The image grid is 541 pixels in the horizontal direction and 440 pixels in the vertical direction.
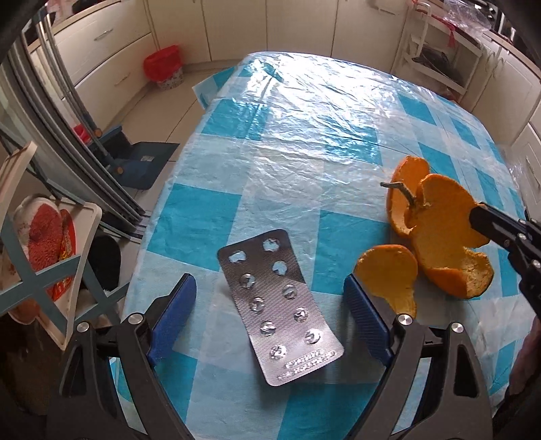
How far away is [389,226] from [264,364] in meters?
0.125

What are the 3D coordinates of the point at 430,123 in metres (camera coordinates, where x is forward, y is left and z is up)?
(0.198, -0.221, 0.132)

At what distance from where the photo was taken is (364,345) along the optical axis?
10.1 cm

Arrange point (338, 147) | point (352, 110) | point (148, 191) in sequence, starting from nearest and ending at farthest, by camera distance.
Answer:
point (338, 147)
point (352, 110)
point (148, 191)

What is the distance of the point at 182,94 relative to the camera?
0.960 meters

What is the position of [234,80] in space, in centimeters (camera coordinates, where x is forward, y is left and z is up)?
(21.6, 4.3, 17.5)

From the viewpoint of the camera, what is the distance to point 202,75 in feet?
3.448

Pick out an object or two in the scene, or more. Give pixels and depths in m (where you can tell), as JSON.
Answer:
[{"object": "shelf rack", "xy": [54, 272]}, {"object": "dustpan", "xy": [142, 158]}, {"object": "blue-checked tablecloth", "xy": [304, 118], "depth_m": 0.186}, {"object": "curled orange peel", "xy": [443, 237], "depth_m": 0.100}, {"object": "red-lined bin", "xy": [164, 66], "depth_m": 0.850}, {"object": "smaller lobe", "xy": [388, 270], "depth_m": 0.103}]

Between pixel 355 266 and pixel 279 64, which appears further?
pixel 279 64

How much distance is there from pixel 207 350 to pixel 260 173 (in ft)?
0.417

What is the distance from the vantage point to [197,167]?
0.158 meters

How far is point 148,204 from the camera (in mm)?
647

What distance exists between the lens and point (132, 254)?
384 mm

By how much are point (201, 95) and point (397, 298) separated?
0.461 meters

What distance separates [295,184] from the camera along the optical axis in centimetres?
15.2

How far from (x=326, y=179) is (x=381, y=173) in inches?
2.14

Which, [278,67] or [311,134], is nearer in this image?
[311,134]

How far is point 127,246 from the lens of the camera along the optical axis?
1.281ft
